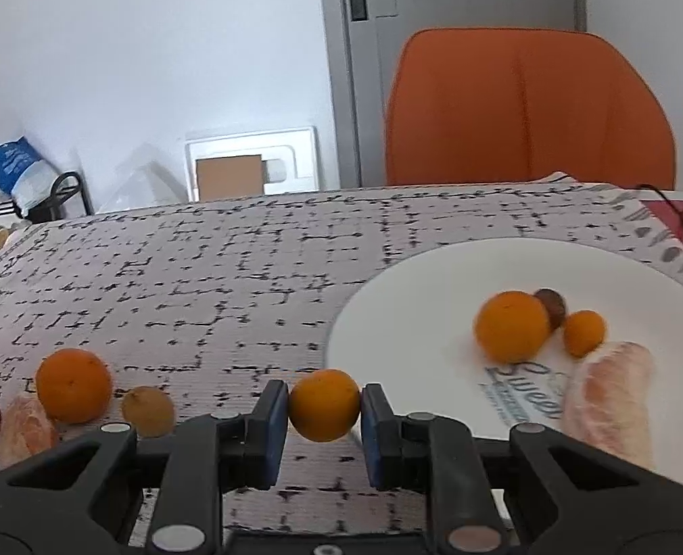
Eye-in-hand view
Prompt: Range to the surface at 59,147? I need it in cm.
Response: 175.2cm

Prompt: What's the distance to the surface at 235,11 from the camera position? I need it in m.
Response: 1.498m

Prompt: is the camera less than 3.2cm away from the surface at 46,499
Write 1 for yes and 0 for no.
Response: 0

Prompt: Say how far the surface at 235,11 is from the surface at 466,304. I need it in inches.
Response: 61.9in

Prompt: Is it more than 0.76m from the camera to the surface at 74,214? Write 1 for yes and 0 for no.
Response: 1

